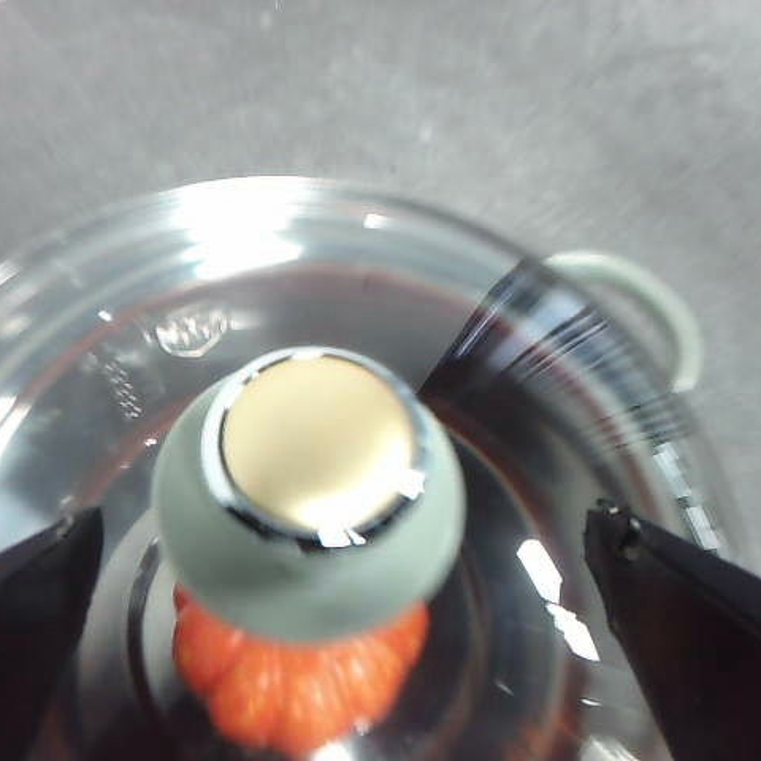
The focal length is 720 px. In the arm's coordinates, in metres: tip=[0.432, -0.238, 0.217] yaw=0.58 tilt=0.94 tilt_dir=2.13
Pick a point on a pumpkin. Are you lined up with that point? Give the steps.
Pumpkin: pixel (298, 692)
Where the gripper would land if lowered vertically: (344, 562)
Error right in the image ≈ -0.011 m
Error up in the image ≈ -0.012 m
Image right, in the arm's axes = (cos(yaw), sin(yaw)) = (cos(0.58), sin(0.58)) = (0.836, 0.548)
Image up, in the arm's axes = (-sin(yaw), cos(yaw)) = (-0.548, 0.836)
Move = error right × image right + error up × image up = -0.011 × (0.836, 0.548) + (-0.012) × (-0.548, 0.836) = (-0.003, -0.016) m
Goal = tip + move = (0.432, -0.238) + (-0.003, -0.016) = (0.429, -0.254) m
Distance to move = √((-0.003)² + (-0.016)²) = 0.016 m
Lined up (within 0.02 m)? 0.016 < 0.02, so yes
